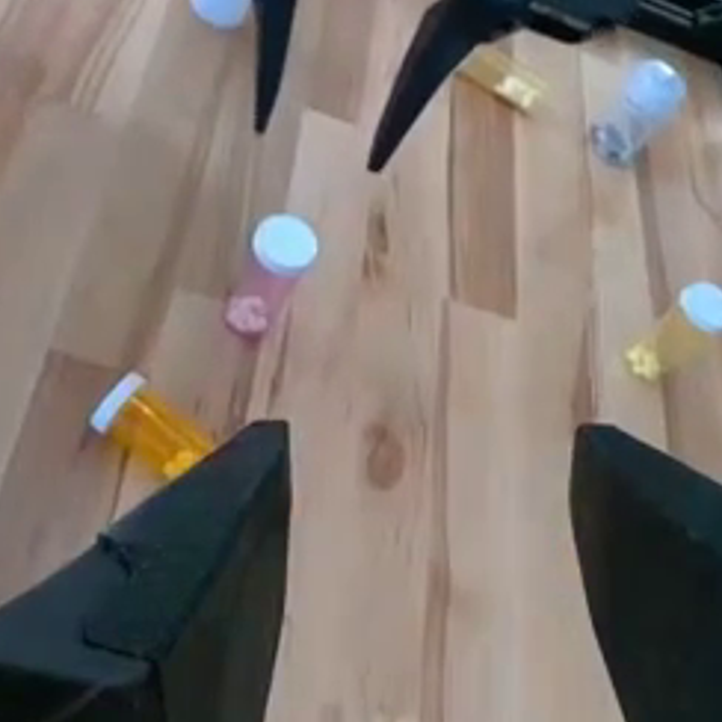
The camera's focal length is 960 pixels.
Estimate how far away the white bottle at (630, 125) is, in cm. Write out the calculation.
Real span ≈ 7.3 cm
Endpoints: (606, 161), (671, 66)
Span in pixels = √((671 - 606)² + (161 - 66)²) = 115 px
Depth = focal length × real span / span in pixels = 960 × 7.3 / 115 = 60.9 cm
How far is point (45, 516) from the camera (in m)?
0.358
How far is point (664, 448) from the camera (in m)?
0.493
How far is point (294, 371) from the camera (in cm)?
43.5
